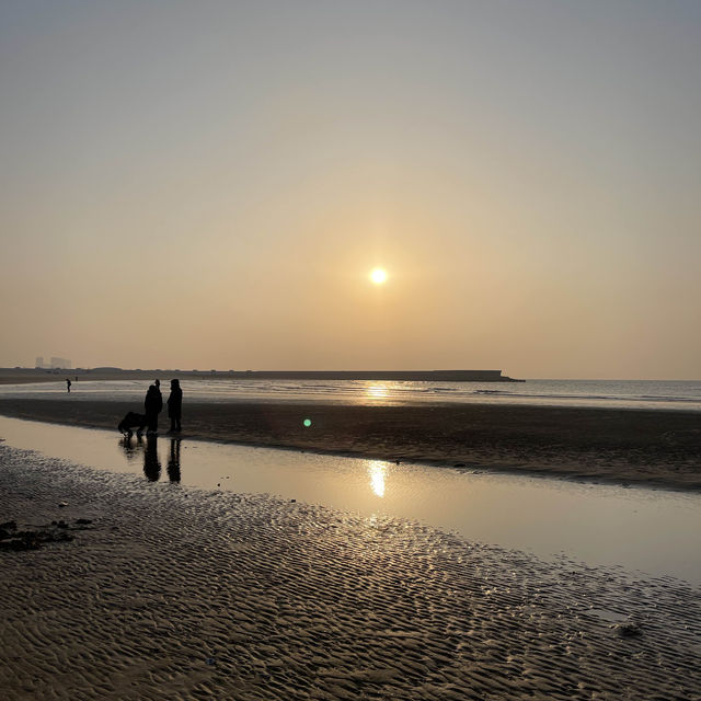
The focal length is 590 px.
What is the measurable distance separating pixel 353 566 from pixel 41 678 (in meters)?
4.48

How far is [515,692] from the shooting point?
5.27m

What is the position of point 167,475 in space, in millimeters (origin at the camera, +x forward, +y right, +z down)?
(17391, -5392, 3686)

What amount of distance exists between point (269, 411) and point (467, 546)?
115 feet

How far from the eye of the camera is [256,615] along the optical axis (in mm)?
6992

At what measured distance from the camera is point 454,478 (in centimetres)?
1769

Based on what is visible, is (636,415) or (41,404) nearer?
(636,415)

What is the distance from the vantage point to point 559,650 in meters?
6.12

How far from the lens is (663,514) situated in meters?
13.0

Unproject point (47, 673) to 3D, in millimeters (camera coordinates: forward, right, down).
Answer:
(5543, -2837, 3022)

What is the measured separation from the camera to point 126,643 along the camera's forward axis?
6.20m

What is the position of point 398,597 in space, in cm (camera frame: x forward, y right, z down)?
(762, 61, 318)

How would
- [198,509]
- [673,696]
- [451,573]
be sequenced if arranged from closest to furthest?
1. [673,696]
2. [451,573]
3. [198,509]

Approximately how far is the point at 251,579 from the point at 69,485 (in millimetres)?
9520

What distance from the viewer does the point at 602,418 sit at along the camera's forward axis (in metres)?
37.9

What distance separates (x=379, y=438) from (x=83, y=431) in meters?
16.3

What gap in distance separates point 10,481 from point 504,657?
1482 cm

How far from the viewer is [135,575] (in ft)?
27.5

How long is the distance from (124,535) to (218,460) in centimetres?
1023

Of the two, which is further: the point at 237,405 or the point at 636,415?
the point at 237,405

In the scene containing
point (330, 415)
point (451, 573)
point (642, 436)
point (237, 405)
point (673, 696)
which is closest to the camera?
point (673, 696)

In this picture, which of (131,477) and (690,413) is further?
(690,413)

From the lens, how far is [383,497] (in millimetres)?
14281
